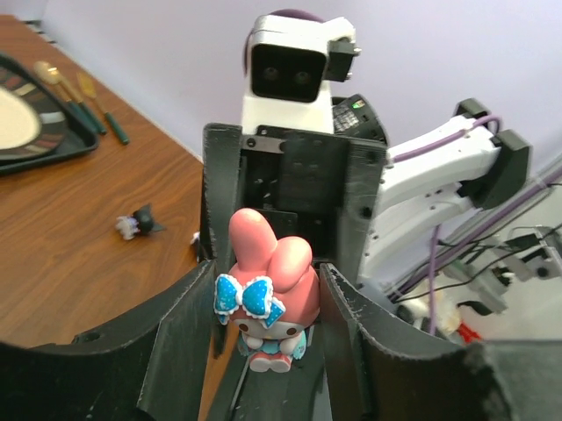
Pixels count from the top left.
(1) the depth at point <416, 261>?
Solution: 82.8 centimetres
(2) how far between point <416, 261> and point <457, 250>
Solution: 10.0 centimetres
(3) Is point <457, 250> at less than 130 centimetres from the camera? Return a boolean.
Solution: True
